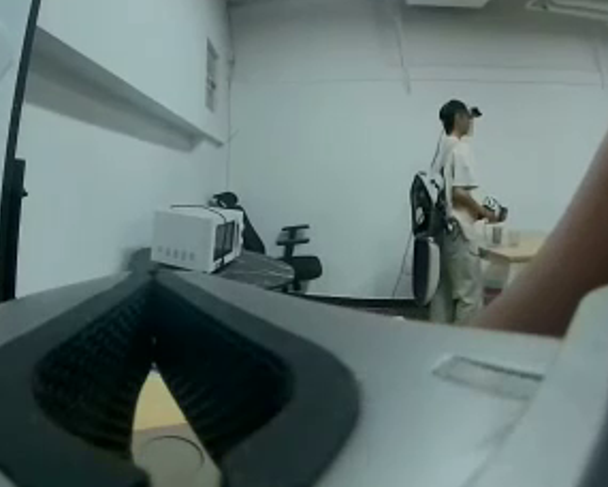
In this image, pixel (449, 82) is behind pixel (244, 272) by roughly 5 ft.
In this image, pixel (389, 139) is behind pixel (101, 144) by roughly 7 ft.
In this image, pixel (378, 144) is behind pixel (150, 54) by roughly 7 ft.
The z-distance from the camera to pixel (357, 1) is 10 ft.
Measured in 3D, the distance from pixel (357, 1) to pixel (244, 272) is 10 ft.
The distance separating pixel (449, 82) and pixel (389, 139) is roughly 3 ft.
